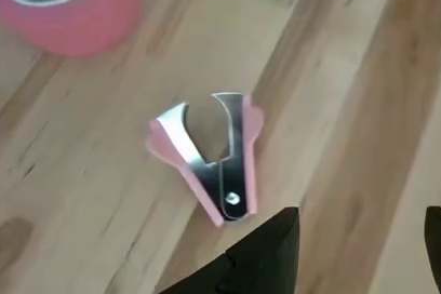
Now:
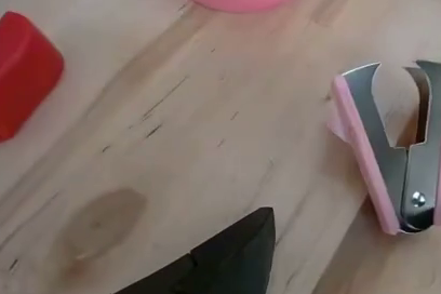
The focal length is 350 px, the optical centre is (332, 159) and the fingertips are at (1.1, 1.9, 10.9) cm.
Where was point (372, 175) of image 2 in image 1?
[193, 186]
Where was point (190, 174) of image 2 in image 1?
[64, 200]
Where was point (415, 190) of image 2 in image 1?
[230, 191]
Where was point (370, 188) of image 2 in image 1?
[196, 194]
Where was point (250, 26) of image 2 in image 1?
[96, 66]
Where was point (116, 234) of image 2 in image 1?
[13, 254]
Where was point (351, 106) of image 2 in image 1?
[167, 139]
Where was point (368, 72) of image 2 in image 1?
[179, 110]
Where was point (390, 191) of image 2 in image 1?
[211, 195]
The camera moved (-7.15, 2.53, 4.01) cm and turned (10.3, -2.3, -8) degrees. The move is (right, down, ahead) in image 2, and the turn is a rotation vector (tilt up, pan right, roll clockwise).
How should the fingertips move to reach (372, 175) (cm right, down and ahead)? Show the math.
Match in image 1: (193, 186)
Lens distortion: small
Corrected for the turn = (193, 186) rotated by (-10.3, 2.3, 8) degrees = (199, 231)
Disparity in x = 199 - 372 = -173 px
Pixels from centre = 199 - 332 = -133 px
Depth = (focal length * move right - pixels from centre * move ahead) / disparity = (350 * (-7.15) - (-133) * 4.01) / (-173) = (-2502.5 - (-533.33)) / (-173) = -1969.17 / (-173) = 11.4 cm
Right of the camera = (x - centre x) * depth / focal length = (372 - 332) * 11.4 / 350 = 1.3 cm
Down from the camera = (y - centre y) * depth / focal length = (175 - 159) * 11.4 / 350 = 0.5 cm
From the fingertips = (right, down, depth) - fingertips = (1.3, 0.5, 11.4) - (1.1, 1.9, 10.9) = (0.2, -1.4, 0.5) cm
Between the fingers? maybe
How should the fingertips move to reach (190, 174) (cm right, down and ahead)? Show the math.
Match in image 1: (64, 200)
Lens distortion: small
Corrected for the turn = (64, 200) rotated by (-10.3, 2.3, 8) degrees = (71, 226)
Disparity in x = 71 - 190 = -119 px
Pixels from centre = 71 - 332 = -261 px
Depth = (focal length * move right - pixels from centre * move ahead) / disparity = (350 * (-7.15) - (-261) * 4.01) / (-119) = (-2502.5 - (-1046.61)) / (-119) = -1455.89 / (-119) = 12.2 cm
Right of the camera = (x - centre x) * depth / focal length = (190 - 332) * 12.2 / 350 = -4.9 cm
Down from the camera = (y - centre y) * depth / focal length = (174 - 159) * 12.2 / 350 = 0.5 cm
From the fingertips = (right, down, depth) - fingertips = (-4.9, 0.5, 12.2) - (1.1, 1.9, 10.9) = (-6.0, -1.4, 1.3) cm
Between the fingers? no
